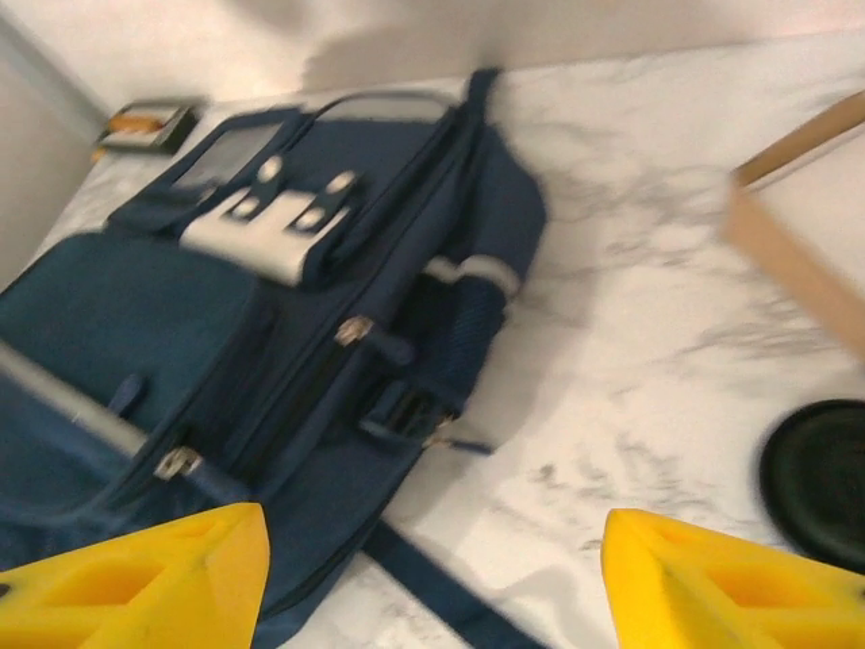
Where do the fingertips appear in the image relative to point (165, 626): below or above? above
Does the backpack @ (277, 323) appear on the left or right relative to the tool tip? left
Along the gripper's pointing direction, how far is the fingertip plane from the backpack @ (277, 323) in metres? 0.19 m
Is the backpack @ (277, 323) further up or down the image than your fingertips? up
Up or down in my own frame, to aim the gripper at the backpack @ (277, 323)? down
